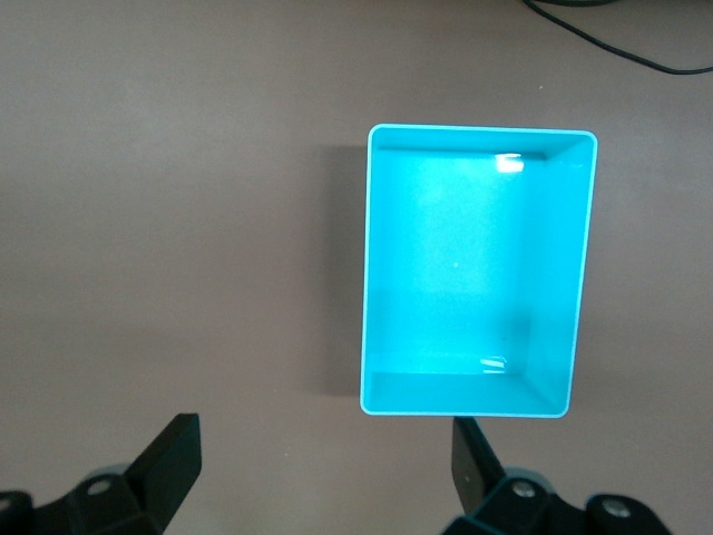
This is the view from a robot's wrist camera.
point [162, 290] range from camera: 0.558m
point [220, 482] camera distance: 0.606m
spatial distance point [162, 290] to point [539, 324]: 0.482m
